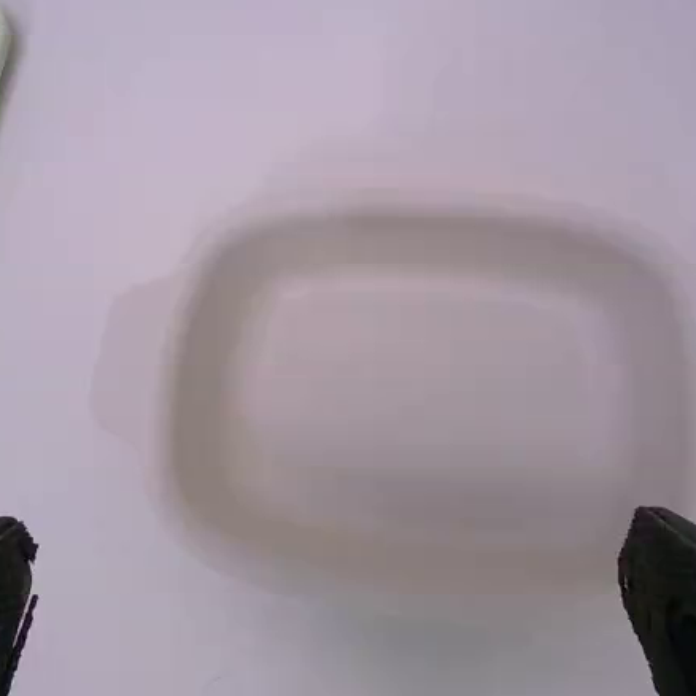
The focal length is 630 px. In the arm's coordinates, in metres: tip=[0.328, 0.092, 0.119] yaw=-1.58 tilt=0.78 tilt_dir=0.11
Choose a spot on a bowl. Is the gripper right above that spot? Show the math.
Bowl: pixel (426, 394)
Spot straight below the gripper: (375, 535)
Offset right in the picture ≈ 0.022 m
Offset up in the picture ≈ 0.055 m
Picture right, in the arm's axes = (cos(yaw), sin(yaw)) = (cos(-1.58), sin(-1.58)) = (-0.009, -1.000)
Picture up, in the arm's axes = (-sin(yaw), cos(yaw)) = (1.000, -0.009)
Move = offset right × picture right + offset up × picture up = 0.022 × (-0.009, -1.000) + 0.055 × (1.000, -0.009) = (0.055, -0.022) m
Target = tip + move = (0.328, 0.092) + (0.055, -0.022) = (0.383, 0.070) m
Distance to move = √(0.055² + (-0.022)²) = 0.059 m
Lined up (within 0.02 m)? 0.059 ≥ 0.02, so no
